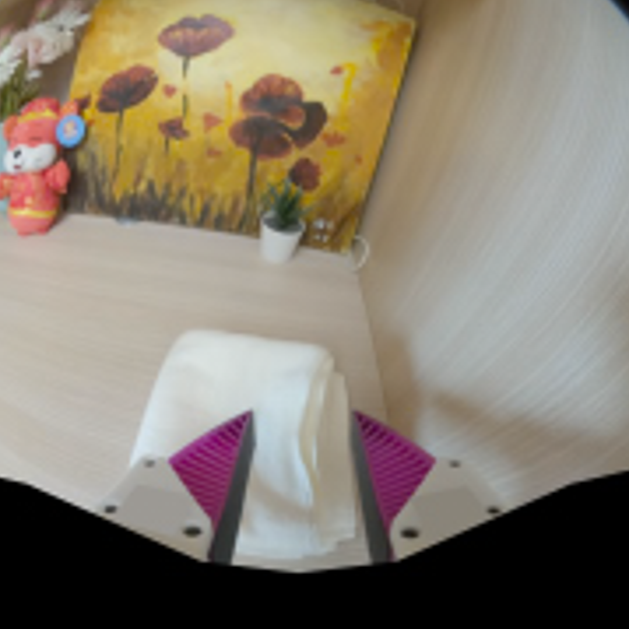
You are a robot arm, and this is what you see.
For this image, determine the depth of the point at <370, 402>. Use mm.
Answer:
320 mm
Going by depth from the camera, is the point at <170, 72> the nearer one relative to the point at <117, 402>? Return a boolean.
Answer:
false
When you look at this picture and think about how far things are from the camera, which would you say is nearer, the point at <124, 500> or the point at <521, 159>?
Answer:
the point at <124, 500>
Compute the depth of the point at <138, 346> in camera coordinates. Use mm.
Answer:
282 mm
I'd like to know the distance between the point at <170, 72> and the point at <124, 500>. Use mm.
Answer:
448 mm
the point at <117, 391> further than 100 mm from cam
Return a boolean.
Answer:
true
